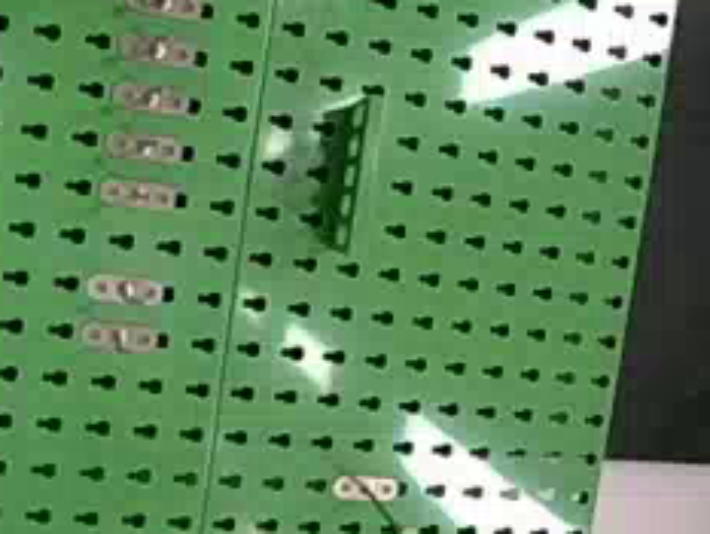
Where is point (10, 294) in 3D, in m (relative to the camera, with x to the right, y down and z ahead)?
(-0.362, 0.030, 0.650)

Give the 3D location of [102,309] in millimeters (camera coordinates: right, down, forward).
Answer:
(-274, 47, 683)

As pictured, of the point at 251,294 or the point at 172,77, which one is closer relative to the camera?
the point at 172,77

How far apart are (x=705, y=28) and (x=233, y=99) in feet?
2.10

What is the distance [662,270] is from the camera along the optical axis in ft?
3.13

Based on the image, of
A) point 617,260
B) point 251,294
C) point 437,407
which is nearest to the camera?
point 251,294

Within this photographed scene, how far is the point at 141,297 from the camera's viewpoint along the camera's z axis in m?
0.70

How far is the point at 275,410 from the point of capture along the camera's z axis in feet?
2.49

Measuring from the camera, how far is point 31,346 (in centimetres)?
66.3

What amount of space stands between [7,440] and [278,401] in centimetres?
29.9

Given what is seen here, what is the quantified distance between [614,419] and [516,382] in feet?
0.70

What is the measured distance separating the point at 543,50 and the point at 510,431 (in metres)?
0.47

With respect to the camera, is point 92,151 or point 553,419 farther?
point 553,419

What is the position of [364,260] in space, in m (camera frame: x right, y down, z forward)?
(0.007, -0.007, 0.778)

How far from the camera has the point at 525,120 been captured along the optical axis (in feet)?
2.74

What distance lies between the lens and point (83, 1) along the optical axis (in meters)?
0.65

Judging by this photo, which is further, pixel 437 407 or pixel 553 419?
pixel 553 419

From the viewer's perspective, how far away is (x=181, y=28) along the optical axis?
683 mm

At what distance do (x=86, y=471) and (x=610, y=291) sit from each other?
674mm

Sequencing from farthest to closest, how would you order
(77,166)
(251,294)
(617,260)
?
(617,260), (251,294), (77,166)

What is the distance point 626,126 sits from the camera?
2.880 feet

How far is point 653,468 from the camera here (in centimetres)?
110.2

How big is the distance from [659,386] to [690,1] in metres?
0.52
